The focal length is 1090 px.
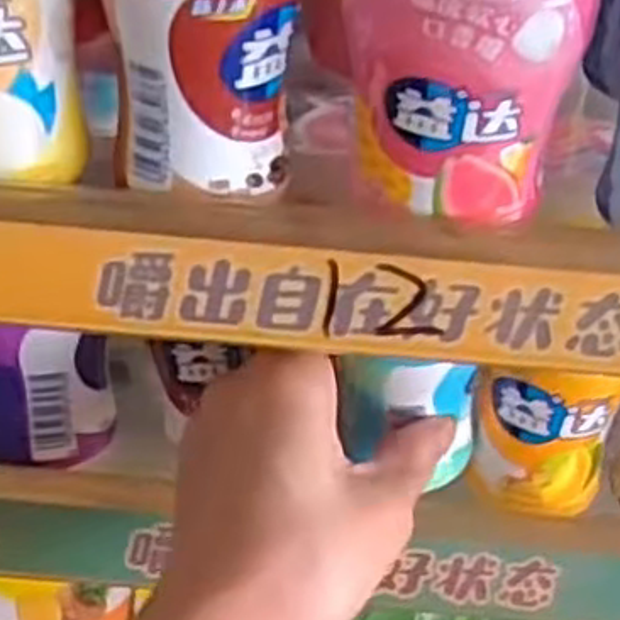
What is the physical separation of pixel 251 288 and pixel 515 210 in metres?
0.075

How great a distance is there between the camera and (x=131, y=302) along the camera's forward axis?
293 millimetres

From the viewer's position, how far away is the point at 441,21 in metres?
0.256

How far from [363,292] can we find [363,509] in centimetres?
5.9

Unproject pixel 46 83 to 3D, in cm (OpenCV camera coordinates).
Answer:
(-7.0, -6.0, 29.6)

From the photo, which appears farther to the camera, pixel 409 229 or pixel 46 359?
pixel 46 359

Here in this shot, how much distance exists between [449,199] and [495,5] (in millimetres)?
56

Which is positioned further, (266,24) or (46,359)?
(46,359)

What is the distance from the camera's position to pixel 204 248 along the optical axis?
290mm

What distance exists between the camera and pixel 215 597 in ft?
0.870

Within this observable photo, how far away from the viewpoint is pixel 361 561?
0.286 metres

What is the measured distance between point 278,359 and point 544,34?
109 millimetres

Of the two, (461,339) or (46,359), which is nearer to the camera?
(461,339)

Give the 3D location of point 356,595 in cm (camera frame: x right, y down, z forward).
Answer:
(1.2, 7.5, 28.3)

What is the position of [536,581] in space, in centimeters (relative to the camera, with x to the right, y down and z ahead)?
(7.7, 9.3, 36.4)

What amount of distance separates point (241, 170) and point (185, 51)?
37 mm

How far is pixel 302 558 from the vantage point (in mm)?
272

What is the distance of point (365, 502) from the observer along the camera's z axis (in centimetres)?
29.6

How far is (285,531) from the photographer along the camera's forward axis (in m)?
0.272

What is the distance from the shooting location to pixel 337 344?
0.964 ft

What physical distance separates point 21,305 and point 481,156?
12.8 cm
